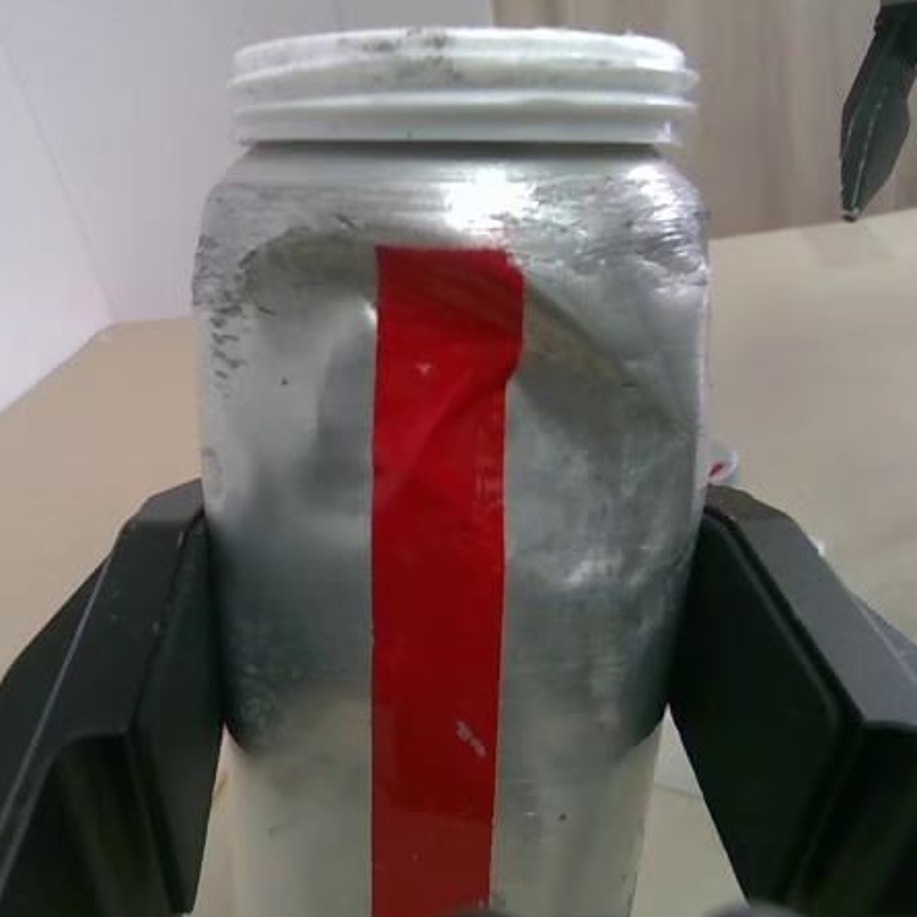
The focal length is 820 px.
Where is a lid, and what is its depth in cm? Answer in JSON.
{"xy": [436, 85], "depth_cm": 6.2}
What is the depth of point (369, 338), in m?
0.065
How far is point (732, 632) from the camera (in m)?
0.072
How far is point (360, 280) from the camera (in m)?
0.064
